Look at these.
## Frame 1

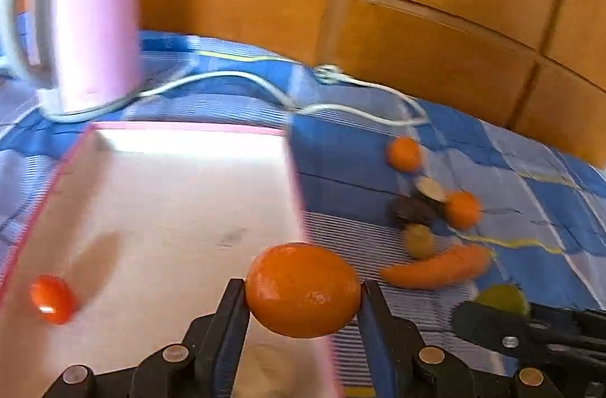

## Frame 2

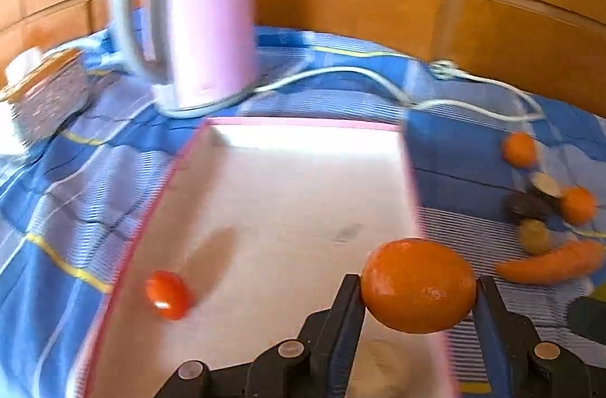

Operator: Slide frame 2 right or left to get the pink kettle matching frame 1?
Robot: left
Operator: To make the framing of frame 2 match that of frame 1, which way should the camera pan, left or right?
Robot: right
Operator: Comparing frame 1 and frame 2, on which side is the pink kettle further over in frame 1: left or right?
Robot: left
